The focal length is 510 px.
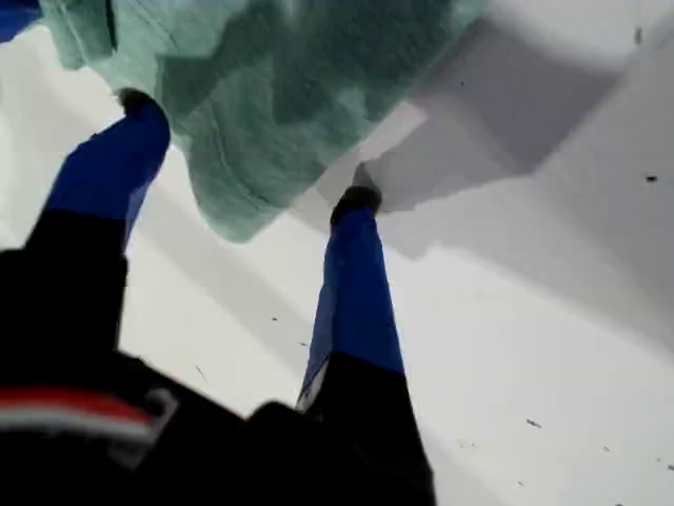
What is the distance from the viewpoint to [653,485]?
0.17 meters

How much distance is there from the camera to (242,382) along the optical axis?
292 mm

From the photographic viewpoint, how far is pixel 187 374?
0.33 metres

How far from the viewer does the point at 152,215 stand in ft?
0.80

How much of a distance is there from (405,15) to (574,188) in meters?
0.06

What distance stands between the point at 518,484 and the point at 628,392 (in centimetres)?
7.6

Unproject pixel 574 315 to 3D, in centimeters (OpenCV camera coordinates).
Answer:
(7.1, 1.8, 15.3)

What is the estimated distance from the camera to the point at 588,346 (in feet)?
0.51

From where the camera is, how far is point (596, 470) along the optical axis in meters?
0.18

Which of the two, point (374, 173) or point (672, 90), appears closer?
point (672, 90)

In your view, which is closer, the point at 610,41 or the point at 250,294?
the point at 610,41

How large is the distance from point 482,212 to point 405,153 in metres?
0.03

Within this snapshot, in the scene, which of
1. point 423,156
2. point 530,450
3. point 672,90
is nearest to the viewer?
point 672,90

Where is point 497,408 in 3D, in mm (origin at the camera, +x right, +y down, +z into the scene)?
(61, 58, 193)

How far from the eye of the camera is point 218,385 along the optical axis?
31.1cm

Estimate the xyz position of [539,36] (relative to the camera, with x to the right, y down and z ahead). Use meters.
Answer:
(0.046, -0.048, 0.115)

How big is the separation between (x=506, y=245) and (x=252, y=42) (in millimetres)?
91

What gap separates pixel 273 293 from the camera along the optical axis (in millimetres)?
228

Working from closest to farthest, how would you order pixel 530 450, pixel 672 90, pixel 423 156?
pixel 672 90, pixel 423 156, pixel 530 450

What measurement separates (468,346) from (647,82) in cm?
10.2

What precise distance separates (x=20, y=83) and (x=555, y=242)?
23.6cm

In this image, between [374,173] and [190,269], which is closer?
[374,173]

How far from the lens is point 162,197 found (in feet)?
0.75
